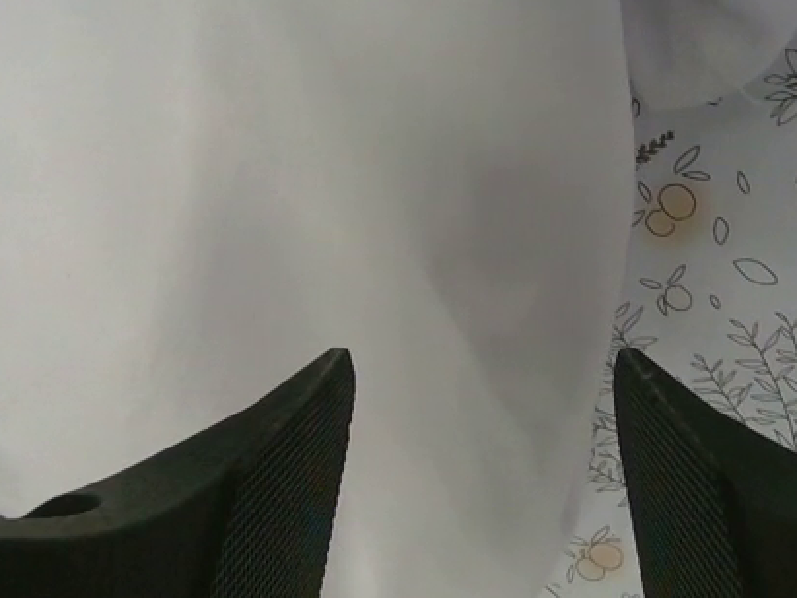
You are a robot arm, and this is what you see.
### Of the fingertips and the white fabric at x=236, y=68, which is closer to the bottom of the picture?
the fingertips

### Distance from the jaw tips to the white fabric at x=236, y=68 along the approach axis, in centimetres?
~7.5cm

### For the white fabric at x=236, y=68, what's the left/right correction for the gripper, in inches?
left by 2.4in

